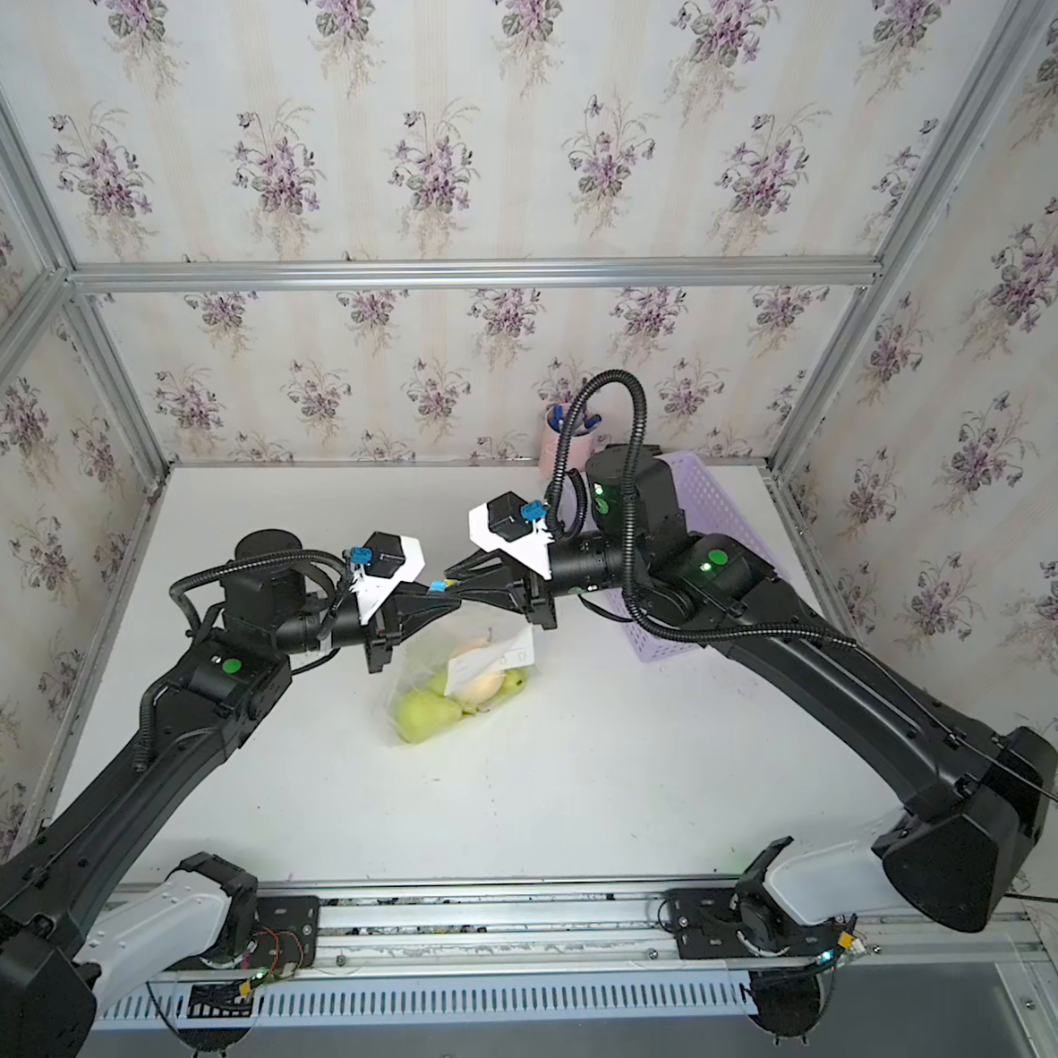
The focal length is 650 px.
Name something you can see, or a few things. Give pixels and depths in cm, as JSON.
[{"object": "aluminium base rail", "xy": [293, 935], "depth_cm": 73.2}]
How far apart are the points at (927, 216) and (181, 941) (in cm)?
122.7
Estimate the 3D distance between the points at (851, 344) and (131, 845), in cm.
116.6
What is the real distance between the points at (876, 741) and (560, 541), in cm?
27.0
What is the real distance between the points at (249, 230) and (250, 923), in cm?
87.6
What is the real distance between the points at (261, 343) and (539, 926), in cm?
93.2
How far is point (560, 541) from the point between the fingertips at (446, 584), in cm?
12.8
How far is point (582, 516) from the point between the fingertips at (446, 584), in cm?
14.7
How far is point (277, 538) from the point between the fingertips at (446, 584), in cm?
16.8
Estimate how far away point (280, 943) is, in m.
0.726
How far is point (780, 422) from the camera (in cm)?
121.5
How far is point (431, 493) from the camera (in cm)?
124.3
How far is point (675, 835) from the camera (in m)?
0.823
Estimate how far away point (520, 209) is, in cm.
93.0
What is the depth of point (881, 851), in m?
0.486
